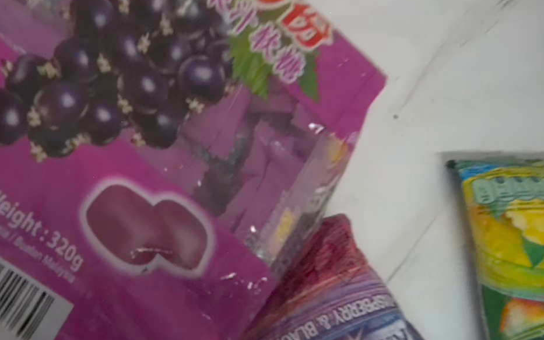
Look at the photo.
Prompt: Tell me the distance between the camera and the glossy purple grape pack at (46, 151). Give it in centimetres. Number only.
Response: 9.7

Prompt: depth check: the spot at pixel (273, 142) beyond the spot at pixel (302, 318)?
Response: no

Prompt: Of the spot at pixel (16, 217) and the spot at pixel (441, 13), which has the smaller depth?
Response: spot at pixel (16, 217)

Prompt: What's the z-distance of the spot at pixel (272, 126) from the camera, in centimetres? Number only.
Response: 13.0

